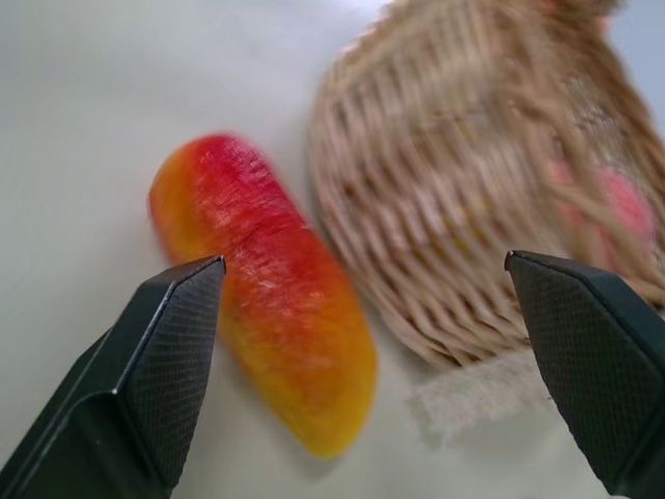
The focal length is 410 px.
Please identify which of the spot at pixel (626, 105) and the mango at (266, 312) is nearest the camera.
the mango at (266, 312)
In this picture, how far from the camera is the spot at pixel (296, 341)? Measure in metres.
about 0.123 m
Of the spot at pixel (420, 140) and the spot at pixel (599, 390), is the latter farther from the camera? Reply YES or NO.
NO
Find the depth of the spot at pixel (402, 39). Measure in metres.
about 0.164 m
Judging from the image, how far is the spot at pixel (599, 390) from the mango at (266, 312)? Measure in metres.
about 0.083 m
